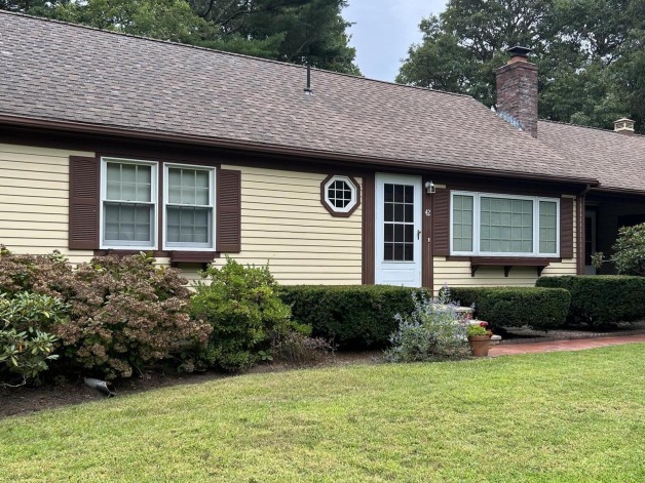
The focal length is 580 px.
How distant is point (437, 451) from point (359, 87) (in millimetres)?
10822

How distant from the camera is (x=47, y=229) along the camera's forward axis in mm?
8131

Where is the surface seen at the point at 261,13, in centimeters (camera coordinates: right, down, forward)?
(-259, -976, 2541)

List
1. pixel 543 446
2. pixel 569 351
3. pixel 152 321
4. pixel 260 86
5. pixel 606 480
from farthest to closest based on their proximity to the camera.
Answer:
pixel 260 86
pixel 569 351
pixel 152 321
pixel 543 446
pixel 606 480

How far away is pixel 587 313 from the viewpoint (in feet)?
32.9

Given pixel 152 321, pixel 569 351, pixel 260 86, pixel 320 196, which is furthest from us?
pixel 260 86

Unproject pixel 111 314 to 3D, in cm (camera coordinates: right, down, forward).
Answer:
(-210, 73, 597)

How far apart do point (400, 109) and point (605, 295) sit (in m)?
5.80

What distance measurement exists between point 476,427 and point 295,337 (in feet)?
11.3

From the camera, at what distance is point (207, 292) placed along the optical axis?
7.00 metres

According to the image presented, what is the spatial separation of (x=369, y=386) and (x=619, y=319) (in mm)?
6632

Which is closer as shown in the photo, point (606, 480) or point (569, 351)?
point (606, 480)

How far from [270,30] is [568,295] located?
2029cm

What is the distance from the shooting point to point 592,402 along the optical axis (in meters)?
4.86

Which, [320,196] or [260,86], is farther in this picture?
[260,86]

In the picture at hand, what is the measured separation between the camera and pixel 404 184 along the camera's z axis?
1040 centimetres

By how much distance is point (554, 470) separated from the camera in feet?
11.1

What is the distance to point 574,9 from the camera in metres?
33.2

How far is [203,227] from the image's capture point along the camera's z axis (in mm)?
9114

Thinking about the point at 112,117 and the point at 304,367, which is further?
the point at 112,117

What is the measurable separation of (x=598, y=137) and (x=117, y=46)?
13.3 metres

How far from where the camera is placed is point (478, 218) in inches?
432

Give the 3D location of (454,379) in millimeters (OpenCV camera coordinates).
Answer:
(1342, 1409, 5817)
